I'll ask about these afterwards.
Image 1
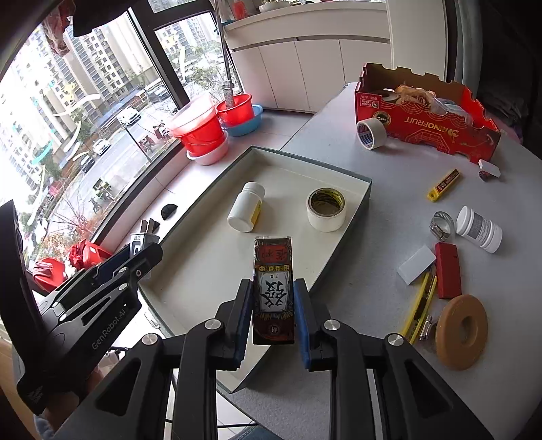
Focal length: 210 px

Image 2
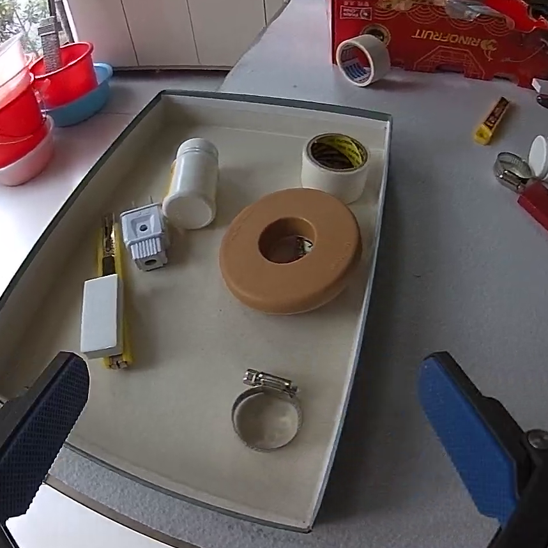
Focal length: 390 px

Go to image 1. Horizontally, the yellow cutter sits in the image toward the right.
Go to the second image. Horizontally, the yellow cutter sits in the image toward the left.
